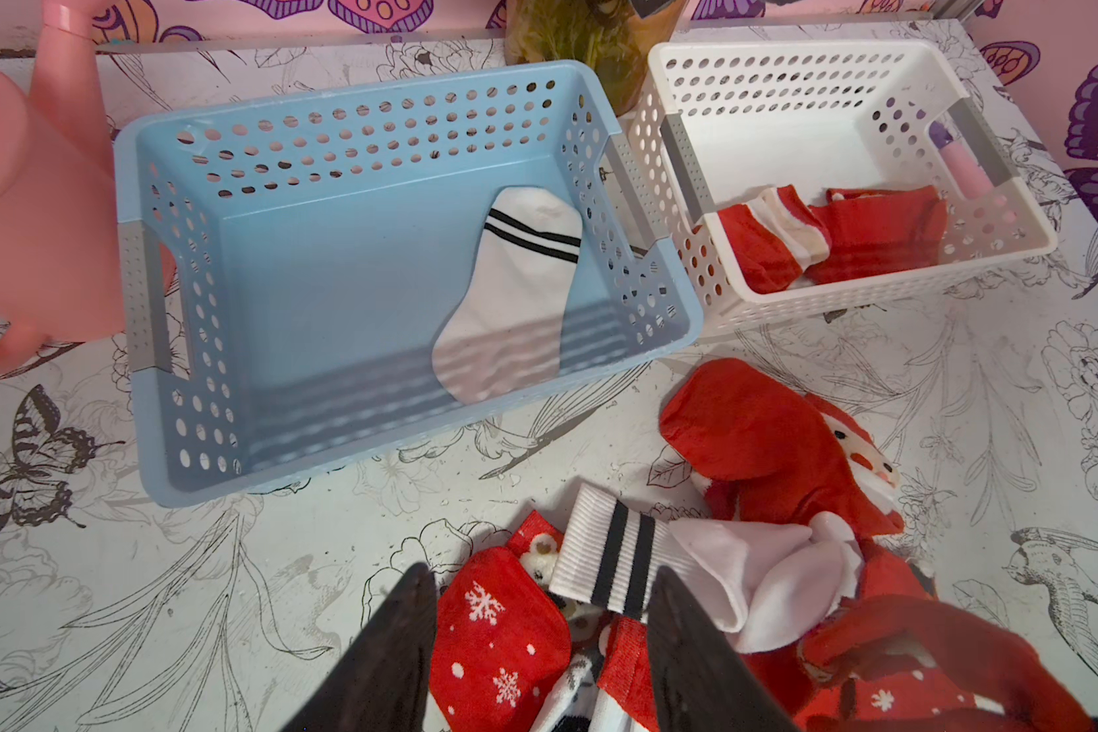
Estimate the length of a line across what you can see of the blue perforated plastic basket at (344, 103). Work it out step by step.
Real size: about 29.5 cm
Edge pixels: (127, 317), (666, 232)
Size in the image = sqrt((666 - 127)^2 + (317 - 232)^2) = 546 px
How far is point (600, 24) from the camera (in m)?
0.343
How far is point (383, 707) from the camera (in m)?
0.066
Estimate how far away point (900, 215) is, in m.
0.401
